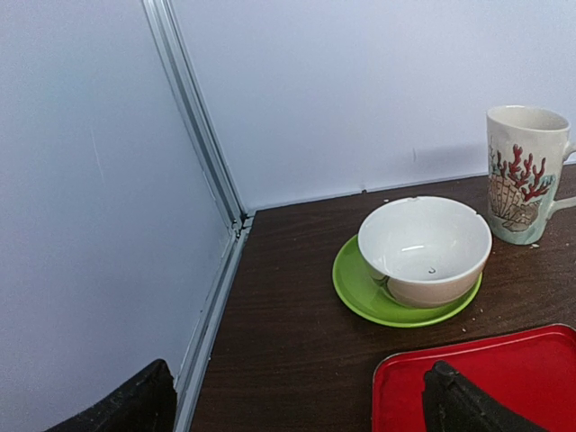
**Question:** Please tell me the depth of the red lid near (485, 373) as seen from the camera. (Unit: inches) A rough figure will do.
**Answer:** roughly 7 in

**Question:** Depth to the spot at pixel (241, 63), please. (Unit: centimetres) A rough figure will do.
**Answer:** roughly 40 cm

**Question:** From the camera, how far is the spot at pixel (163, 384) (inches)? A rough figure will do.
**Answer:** roughly 3 in

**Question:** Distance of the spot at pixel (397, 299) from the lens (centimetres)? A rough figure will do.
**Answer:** roughly 24 cm

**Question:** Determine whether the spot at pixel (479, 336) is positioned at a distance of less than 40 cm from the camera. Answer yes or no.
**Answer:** yes

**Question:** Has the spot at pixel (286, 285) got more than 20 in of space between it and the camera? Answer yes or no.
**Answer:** no

